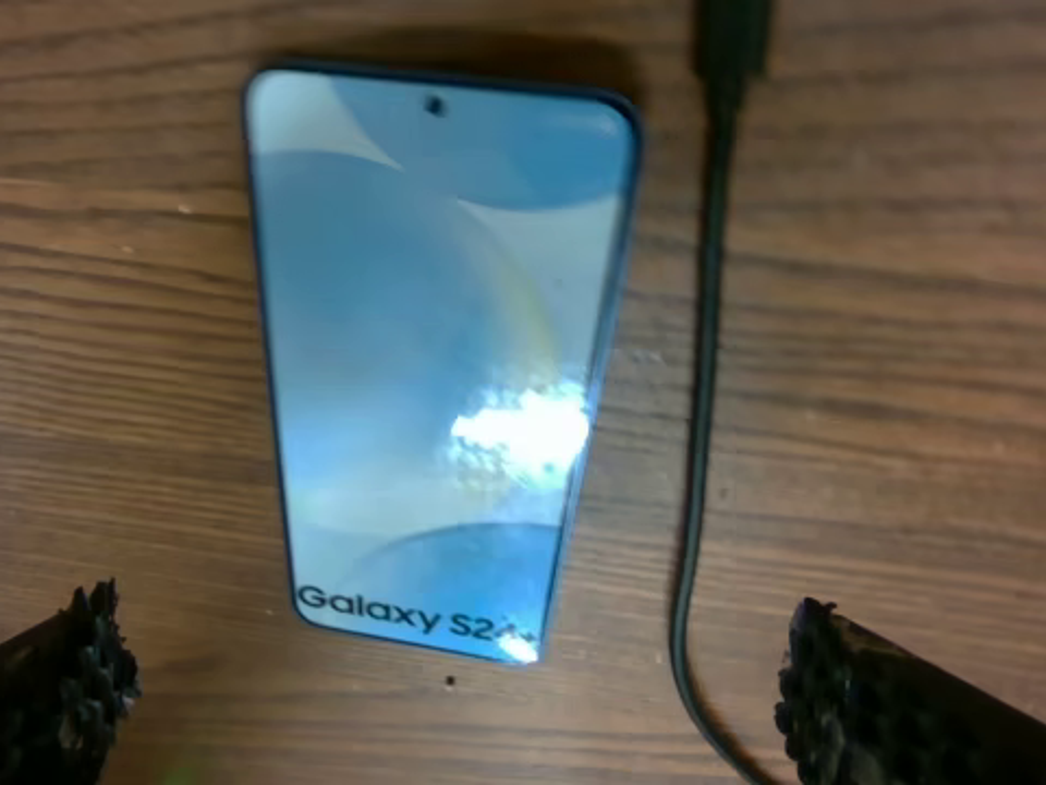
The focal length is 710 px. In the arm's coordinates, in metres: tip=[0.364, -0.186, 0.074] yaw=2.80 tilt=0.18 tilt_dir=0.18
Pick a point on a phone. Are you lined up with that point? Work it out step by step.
Phone: at (445, 184)
Where the gripper would land: (505, 383)
Gap right in the image ≈ -0.013 m
Gap up in the image ≈ 0.043 m
Image right, in the arm's axes = (cos(yaw), sin(yaw)) = (cos(2.80), sin(2.80)) = (-0.942, 0.335)
Image up, in the arm's axes = (-sin(yaw), cos(yaw)) = (-0.335, -0.942)
Move = gap right * image right + gap up * image up = -0.013 * (-0.942, 0.335) + 0.043 * (-0.335, -0.942) = (-0.002, -0.045) m
Goal = tip + move = (0.364, -0.186) + (-0.002, -0.045) = (0.362, -0.231) m
Distance to move = sqrt((-0.002)^2 + (-0.045)^2) = 0.045 m
Lined up (within 0.02 m)? 0.045 >= 0.02, so no
